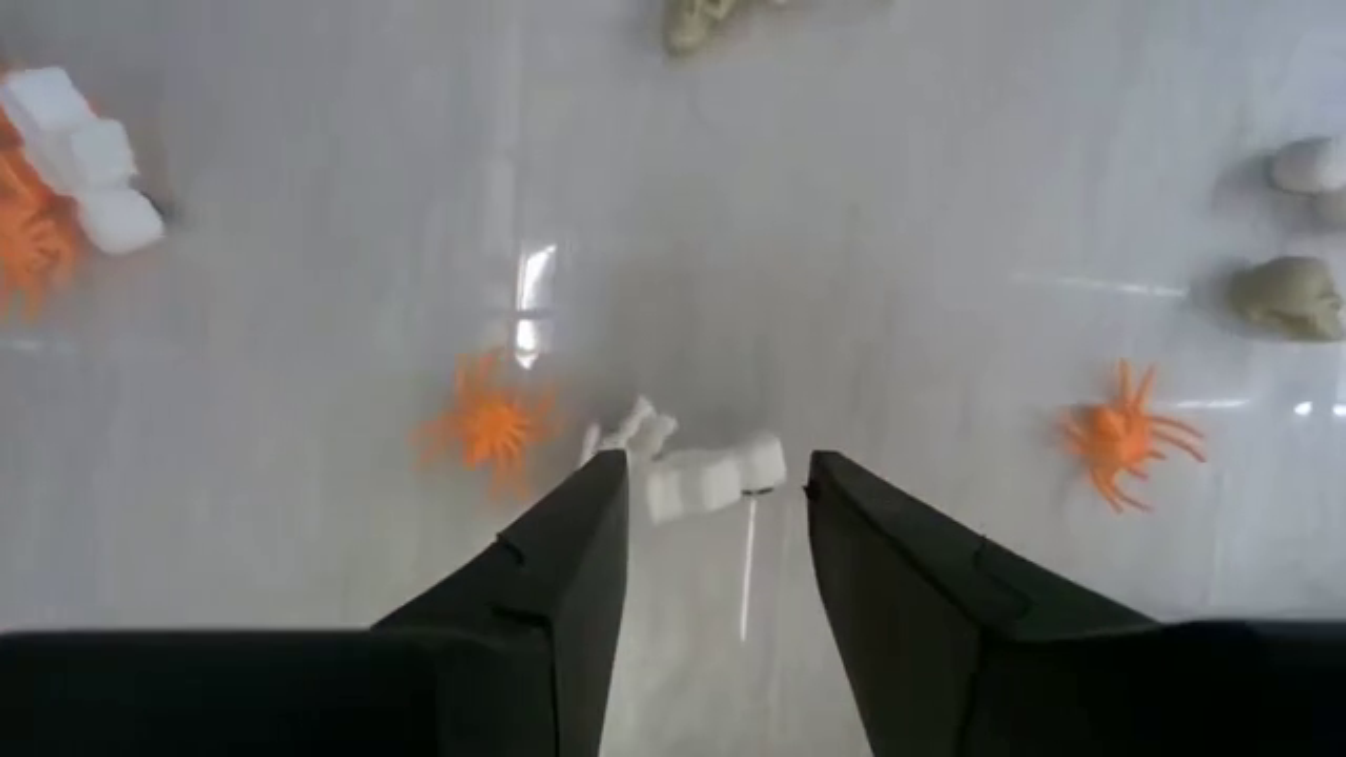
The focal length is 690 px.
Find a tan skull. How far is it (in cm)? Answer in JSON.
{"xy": [1286, 299], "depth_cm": 15.5}
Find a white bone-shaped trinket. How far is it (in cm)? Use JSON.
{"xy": [640, 432], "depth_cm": 15.2}
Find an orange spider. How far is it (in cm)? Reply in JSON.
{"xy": [491, 423], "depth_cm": 15.4}
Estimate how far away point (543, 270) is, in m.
0.153
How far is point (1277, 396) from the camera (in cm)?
16.6
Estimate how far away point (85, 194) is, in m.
0.134
